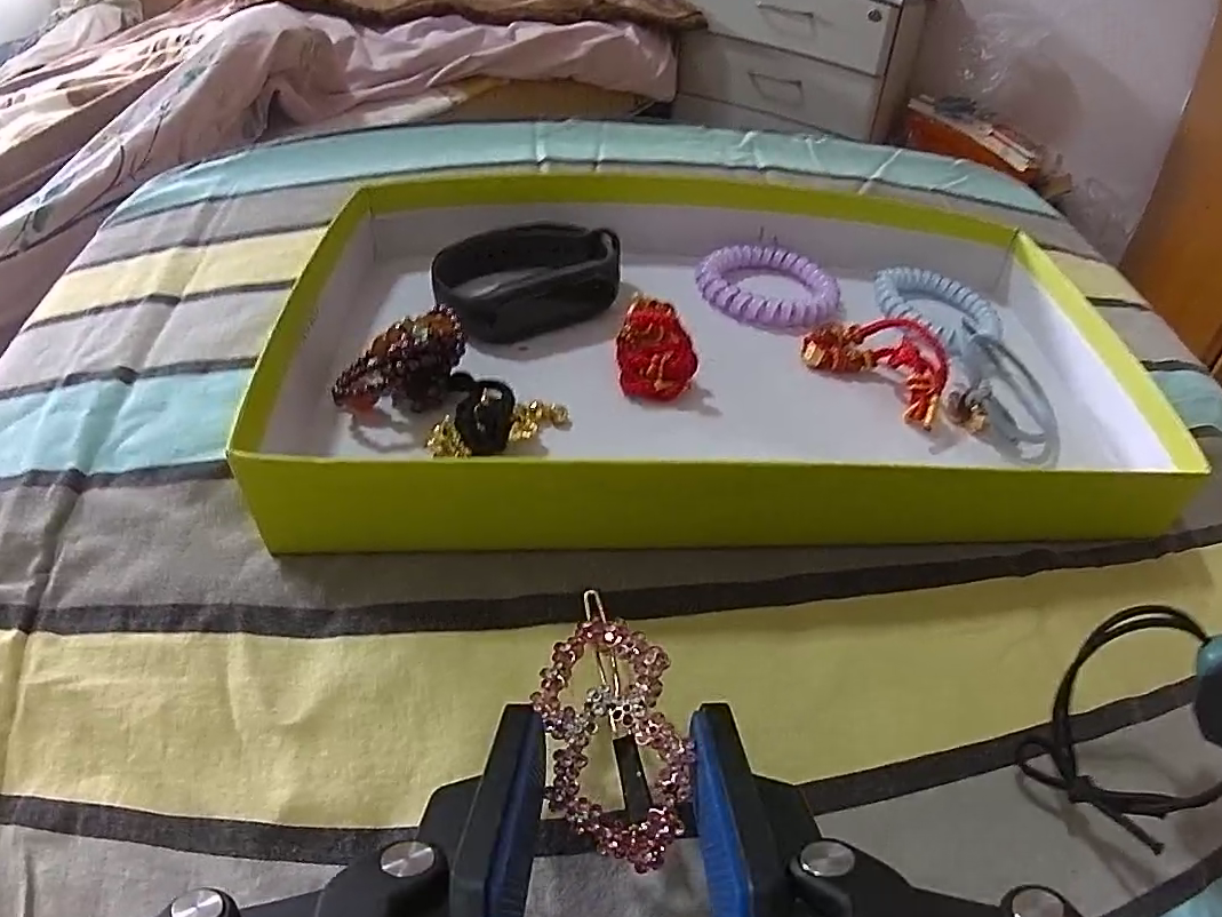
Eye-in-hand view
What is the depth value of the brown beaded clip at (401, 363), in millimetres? Its depth is about 175 millimetres.
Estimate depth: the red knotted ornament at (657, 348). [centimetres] 20 centimetres.
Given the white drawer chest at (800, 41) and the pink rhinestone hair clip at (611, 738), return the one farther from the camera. That would be the white drawer chest.
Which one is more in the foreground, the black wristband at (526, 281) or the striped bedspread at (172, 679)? Pretty sure it's the striped bedspread.
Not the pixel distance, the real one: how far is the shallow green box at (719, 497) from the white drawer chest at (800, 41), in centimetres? About 121 centimetres, straight-line.
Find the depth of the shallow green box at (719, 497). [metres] Its depth is about 0.15 metres.
